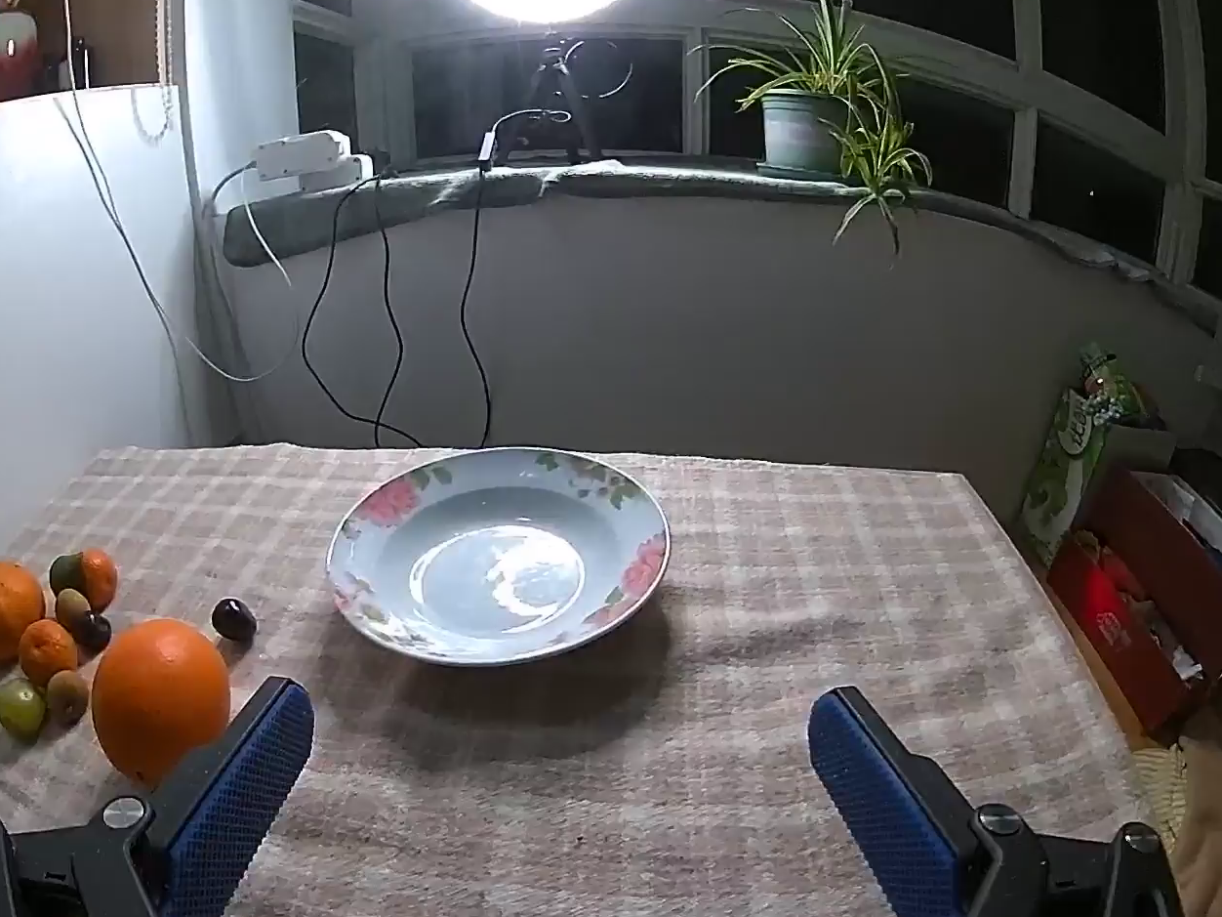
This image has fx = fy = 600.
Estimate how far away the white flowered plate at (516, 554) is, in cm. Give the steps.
True size ~ 17.4 cm
Edges: (335, 596), (663, 517)
Apparent size = sqrt((663 - 335)**2 + (596 - 517)**2) = 337 px
Depth = focal length * true size / apparent size = 600 * 17.4 / 337 = 31.0 cm
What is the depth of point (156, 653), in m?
0.207
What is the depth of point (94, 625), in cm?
27.9
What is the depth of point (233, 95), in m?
0.613
